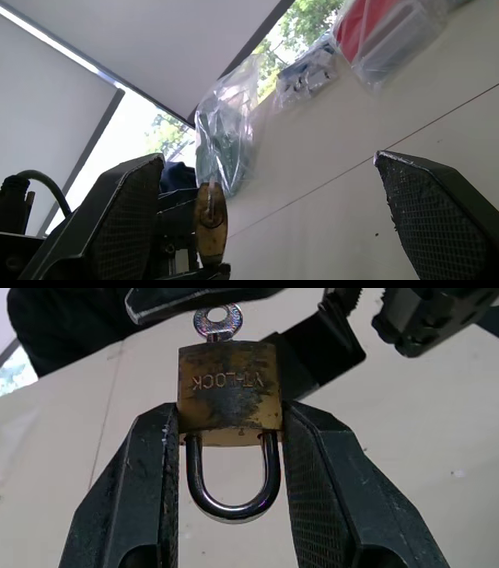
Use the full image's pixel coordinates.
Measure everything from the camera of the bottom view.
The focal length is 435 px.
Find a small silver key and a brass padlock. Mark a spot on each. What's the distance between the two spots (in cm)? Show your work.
Small silver key: at (221, 325), depth ≈ 10.7 cm
Brass padlock: at (228, 398), depth ≈ 9.7 cm
Difference in the image plane ≈ 1.8 cm
Depth difference = 10.7 − 9.7 = 1.0 cm
Distance = √(difference in the image plane² + depth difference²) = √(1.8² + 1.0²) = 2.1 cm
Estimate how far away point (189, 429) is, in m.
0.099
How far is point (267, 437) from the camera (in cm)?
9.9
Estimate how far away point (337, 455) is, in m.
0.072
